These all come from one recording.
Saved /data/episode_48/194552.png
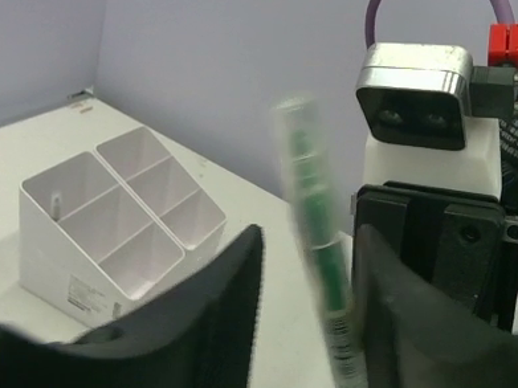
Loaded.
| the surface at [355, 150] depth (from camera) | 0.814 meters |
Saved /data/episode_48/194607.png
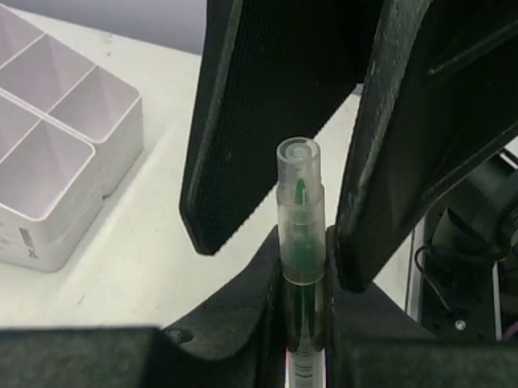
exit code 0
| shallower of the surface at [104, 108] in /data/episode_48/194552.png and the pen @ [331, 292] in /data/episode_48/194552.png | the pen @ [331, 292] in /data/episode_48/194552.png |
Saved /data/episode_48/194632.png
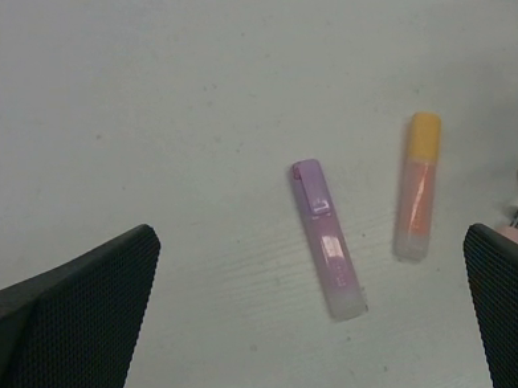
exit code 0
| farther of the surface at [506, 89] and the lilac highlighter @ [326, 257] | the surface at [506, 89] |
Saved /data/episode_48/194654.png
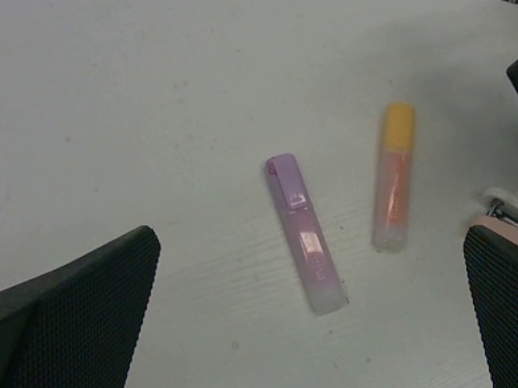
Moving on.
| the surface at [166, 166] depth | 0.389 meters |
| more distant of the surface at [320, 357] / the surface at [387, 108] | the surface at [387, 108] |
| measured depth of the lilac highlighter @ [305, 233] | 0.368 meters |
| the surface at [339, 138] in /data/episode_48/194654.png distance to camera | 0.405 meters |
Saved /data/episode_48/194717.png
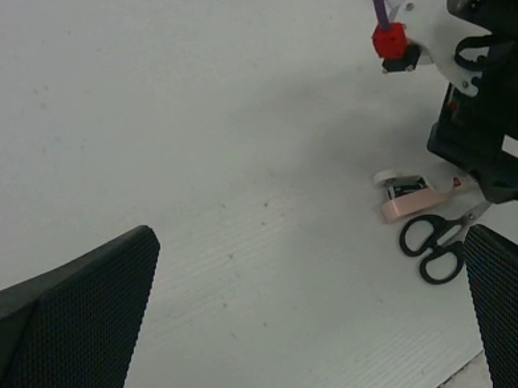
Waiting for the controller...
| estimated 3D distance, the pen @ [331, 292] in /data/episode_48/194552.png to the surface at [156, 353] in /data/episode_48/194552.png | 0.057 meters |
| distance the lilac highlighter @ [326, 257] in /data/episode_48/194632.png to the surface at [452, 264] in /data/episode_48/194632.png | 0.098 meters |
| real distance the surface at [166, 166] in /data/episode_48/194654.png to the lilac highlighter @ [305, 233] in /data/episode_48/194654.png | 0.113 meters |
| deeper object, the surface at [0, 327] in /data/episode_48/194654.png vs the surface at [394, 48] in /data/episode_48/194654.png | the surface at [394, 48] in /data/episode_48/194654.png |
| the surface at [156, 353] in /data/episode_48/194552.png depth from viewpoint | 0.068 meters |
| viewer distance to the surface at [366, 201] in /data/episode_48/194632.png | 0.388 meters |
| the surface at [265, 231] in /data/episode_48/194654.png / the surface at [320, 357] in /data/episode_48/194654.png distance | 0.096 meters |
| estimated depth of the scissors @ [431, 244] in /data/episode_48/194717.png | 0.421 meters |
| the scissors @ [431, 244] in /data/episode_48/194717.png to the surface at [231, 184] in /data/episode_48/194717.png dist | 0.173 meters |
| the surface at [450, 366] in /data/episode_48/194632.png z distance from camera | 0.350 meters |
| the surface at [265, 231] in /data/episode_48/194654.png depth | 0.377 meters |
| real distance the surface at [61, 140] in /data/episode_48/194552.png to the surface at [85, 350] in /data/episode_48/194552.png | 0.822 meters |
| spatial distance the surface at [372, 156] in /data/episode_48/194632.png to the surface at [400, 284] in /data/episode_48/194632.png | 0.101 meters |
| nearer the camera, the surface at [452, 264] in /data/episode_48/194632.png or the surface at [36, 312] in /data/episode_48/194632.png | the surface at [36, 312] in /data/episode_48/194632.png |
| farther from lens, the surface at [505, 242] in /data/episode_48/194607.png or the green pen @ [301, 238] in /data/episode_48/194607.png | the surface at [505, 242] in /data/episode_48/194607.png |
